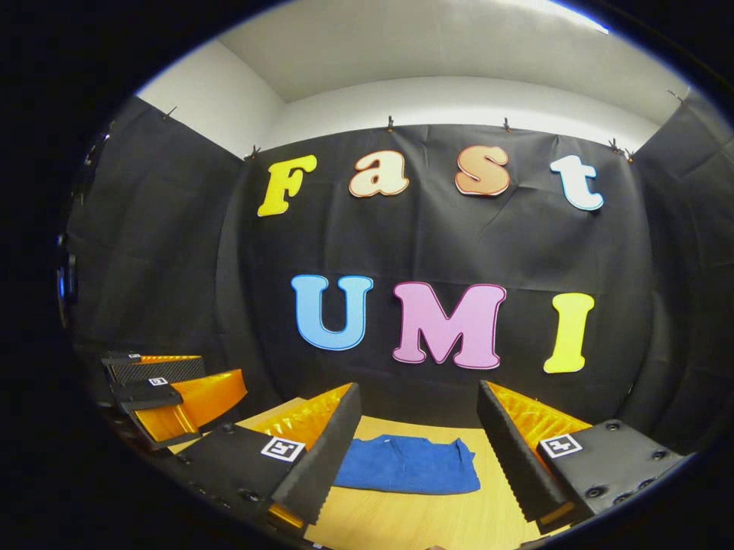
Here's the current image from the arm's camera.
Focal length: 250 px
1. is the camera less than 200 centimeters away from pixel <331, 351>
Yes.
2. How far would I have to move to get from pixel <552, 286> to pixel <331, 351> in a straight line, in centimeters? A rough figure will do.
approx 84 centimeters
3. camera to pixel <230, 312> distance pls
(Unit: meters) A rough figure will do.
Close to 1.04 meters.
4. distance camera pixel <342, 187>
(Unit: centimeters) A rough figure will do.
Roughly 97 centimeters.
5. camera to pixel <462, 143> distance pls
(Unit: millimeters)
The camera is 819 millimeters from pixel <462, 143>.
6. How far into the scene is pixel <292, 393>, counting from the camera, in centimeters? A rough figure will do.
About 99 centimeters from the camera.
